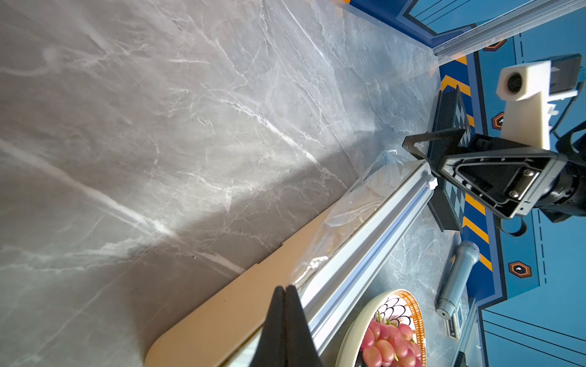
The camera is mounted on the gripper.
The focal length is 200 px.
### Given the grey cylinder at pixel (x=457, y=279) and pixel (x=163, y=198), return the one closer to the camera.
Pixel (x=163, y=198)

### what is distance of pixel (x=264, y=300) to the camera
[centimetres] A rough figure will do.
13 centimetres

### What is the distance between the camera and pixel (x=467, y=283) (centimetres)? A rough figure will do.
68 centimetres

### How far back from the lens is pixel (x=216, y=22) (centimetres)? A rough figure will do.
17 centimetres

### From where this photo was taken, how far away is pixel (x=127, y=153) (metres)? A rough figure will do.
0.13 metres

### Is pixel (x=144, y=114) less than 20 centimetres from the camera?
Yep

